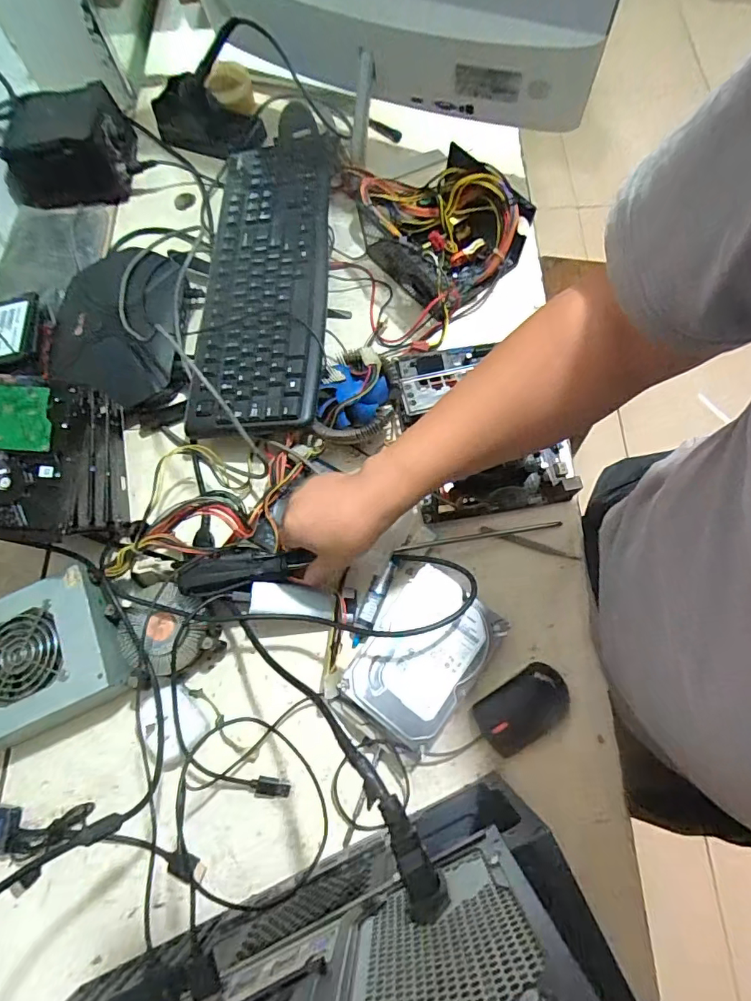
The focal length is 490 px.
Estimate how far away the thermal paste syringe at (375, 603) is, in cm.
51.0
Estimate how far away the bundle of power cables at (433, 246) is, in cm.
61.9
